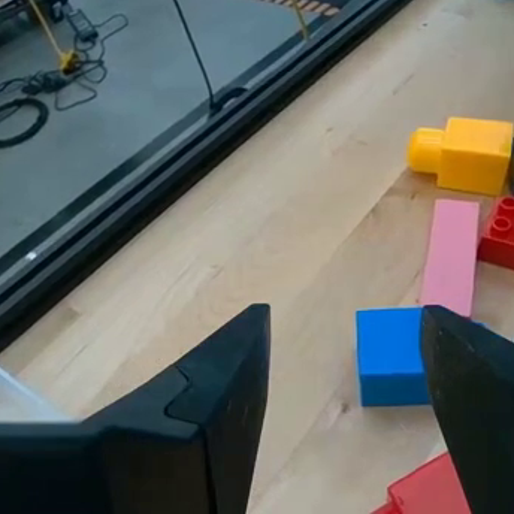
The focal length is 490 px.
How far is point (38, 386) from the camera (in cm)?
24.0
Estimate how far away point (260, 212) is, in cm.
30.0
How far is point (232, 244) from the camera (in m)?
0.29
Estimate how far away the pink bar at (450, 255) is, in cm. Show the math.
Real size ~ 2.5 cm
Edge pixels: (426, 253), (476, 259)
Size in pixels = sqrt((476 - 426)**2 + (259 - 253)**2) = 50 px
Distance from the camera = focal length * real size / size in pixels = 490 * 2.5 / 50 = 24.5 cm
